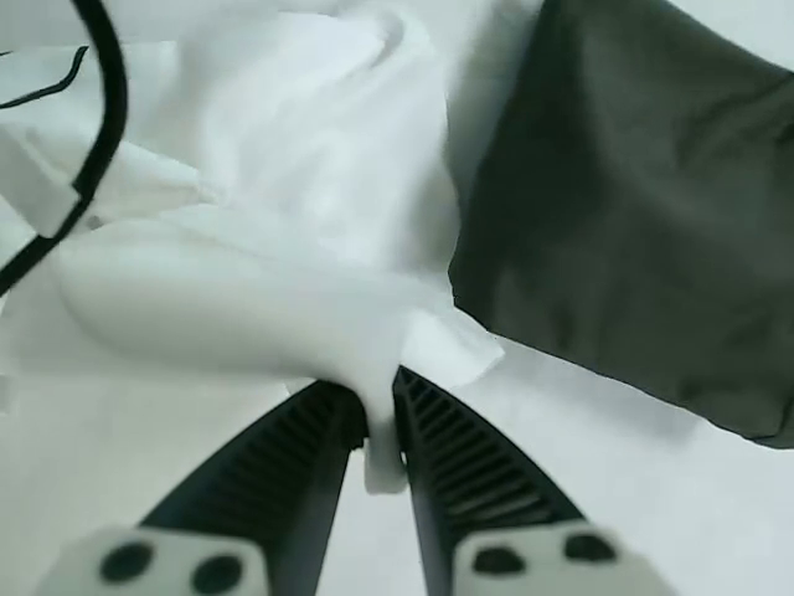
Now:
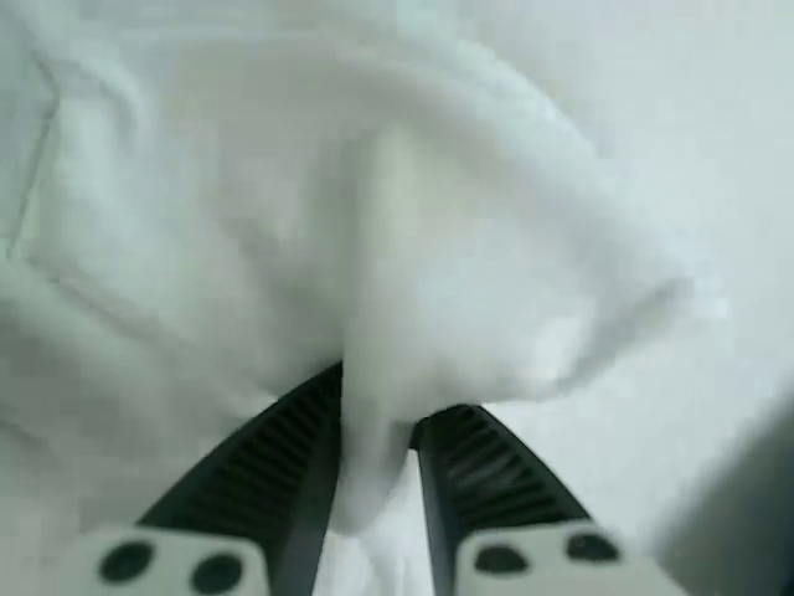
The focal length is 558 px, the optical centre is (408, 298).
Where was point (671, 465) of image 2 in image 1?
[389, 164]
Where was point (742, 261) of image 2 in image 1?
[384, 20]
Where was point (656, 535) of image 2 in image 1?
[397, 220]
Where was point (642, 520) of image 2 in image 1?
[384, 209]
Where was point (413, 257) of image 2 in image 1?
[177, 28]
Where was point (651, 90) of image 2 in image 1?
out of view
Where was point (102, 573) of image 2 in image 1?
on the gripper
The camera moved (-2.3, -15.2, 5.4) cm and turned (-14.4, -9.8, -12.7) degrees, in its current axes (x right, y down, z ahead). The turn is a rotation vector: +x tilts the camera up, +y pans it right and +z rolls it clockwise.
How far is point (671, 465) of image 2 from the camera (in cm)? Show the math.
Same point in image 1: (389, 164)
Lens distortion: small
Without the rotation = (389, 164) rotated by (14.4, 9.8, 12.7) degrees = (538, 10)
Shift in y = 10 - 465 = -455 px
Pixels from centre = 10 - 298 = -288 px
Depth = (focal length * move down - pixels from centre * move ahead) / shift = (558 * (-15.2) - (-288) * 5.4) / (-455) = (-8481.6 - (-1555.2)) / (-455) = -6926.4 / (-455) = 15.2 cm
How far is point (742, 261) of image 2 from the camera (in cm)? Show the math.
Same point in image 1: (384, 20)
Lens distortion: small
Without the rotation = (384, 20) rotated by (14.4, 9.8, 12.7) degrees = (577, -178)
Shift in y = -178 - 261 = -439 px
Pixels from centre = -178 - 298 = -476 px
Depth = (focal length * move down - pixels from centre * move ahead) / shift = (558 * (-15.2) - (-476) * 5.4) / (-439) = (-8481.6 - (-2570.4)) / (-439) = -5911.2 / (-439) = 13.5 cm
